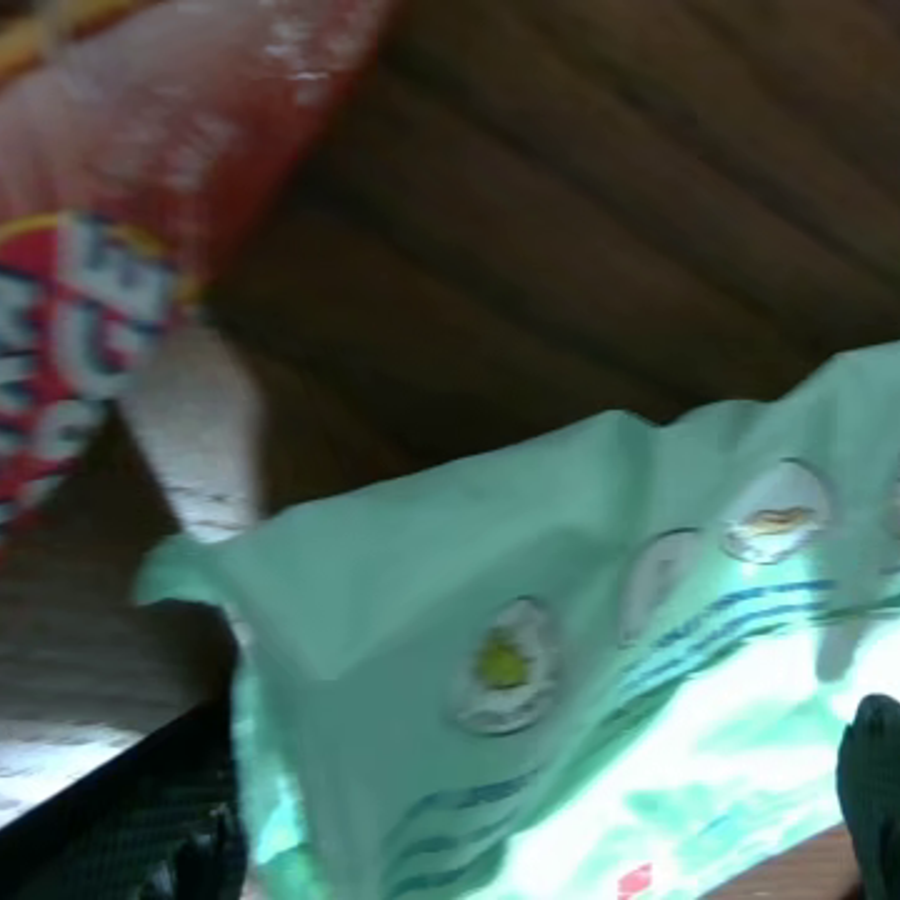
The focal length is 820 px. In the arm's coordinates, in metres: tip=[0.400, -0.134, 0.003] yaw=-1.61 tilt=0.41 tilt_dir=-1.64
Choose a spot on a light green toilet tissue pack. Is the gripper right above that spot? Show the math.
Light green toilet tissue pack: at (573, 633)
Where the gripper would land: (490, 658)
Offset right in the picture ~ 0.001 m
Offset up in the picture ~ 0.019 m
Picture right, in the arm's axes = (cos(yaw), sin(yaw)) = (cos(-1.61), sin(-1.61)) = (-0.039, -0.999)
Picture up, in the arm's axes = (-sin(yaw), cos(yaw)) = (0.999, -0.039)
Move = offset right * picture right + offset up * picture up = 0.001 * (-0.039, -0.999) + 0.019 * (0.999, -0.039) = (0.019, -0.002) m
Goal = tip + move = (0.400, -0.134) + (0.019, -0.002) = (0.419, -0.136) m
Distance to move = sqrt(0.019**2 + (-0.002)**2) = 0.019 m
Lined up (within 0.02 m)? 0.019 < 0.02, so yes
